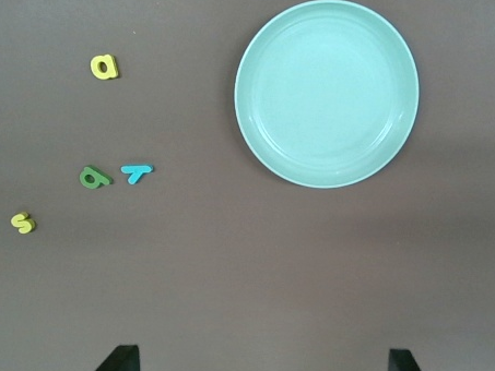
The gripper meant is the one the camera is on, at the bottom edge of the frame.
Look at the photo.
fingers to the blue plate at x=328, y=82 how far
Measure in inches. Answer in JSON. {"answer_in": 14.4}
